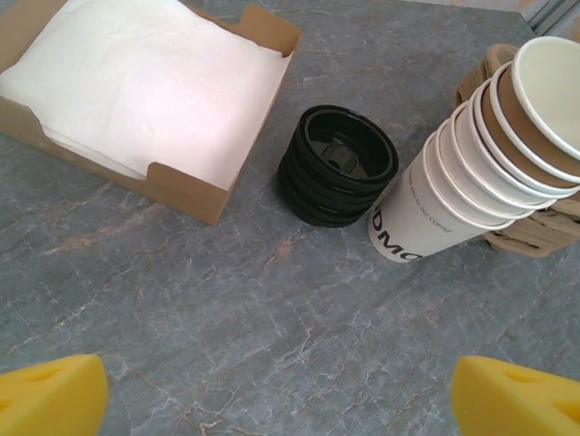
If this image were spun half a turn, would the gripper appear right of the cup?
yes

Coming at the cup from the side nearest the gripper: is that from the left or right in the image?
left

